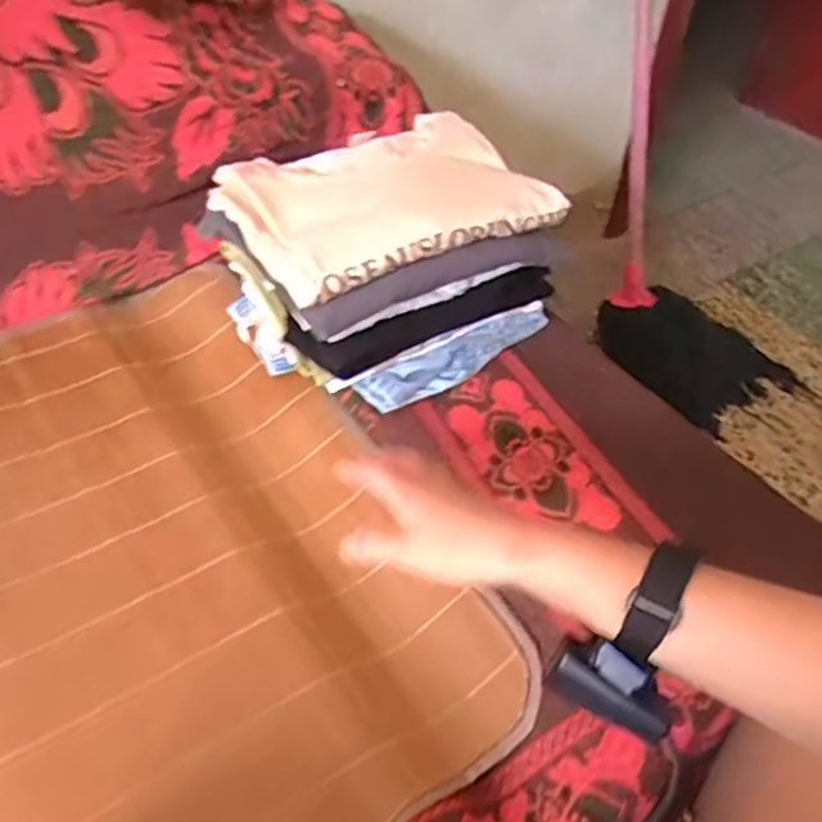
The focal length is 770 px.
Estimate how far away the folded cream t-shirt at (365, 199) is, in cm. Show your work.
Opposite edges: (206, 204), (569, 208)
Actual span ≈ 34.1 cm
Span in the image = √((569 − 206)² + (208 − 204)²) = 363 px
Distance from the camera = focal length × actual span ÷ span in the image = 770 × 34.1 ÷ 363 = 72.3 cm
